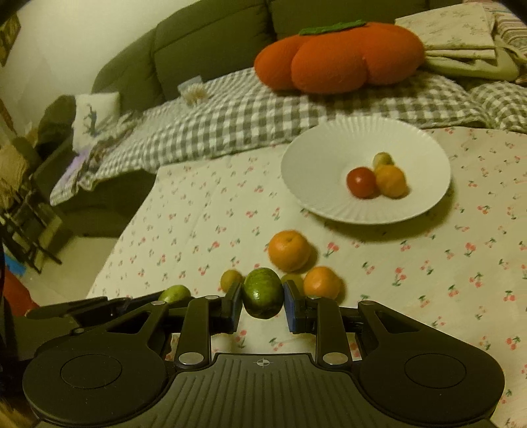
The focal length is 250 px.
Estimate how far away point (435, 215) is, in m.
0.22
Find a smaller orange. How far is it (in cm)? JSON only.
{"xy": [321, 282], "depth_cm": 19.6}
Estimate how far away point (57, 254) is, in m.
1.23
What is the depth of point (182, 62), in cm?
81.8
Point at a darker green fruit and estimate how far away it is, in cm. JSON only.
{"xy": [263, 292], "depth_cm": 12.6}
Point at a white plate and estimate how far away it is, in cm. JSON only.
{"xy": [316, 158], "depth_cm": 31.2}
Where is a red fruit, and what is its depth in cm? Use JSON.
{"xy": [361, 182], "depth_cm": 25.1}
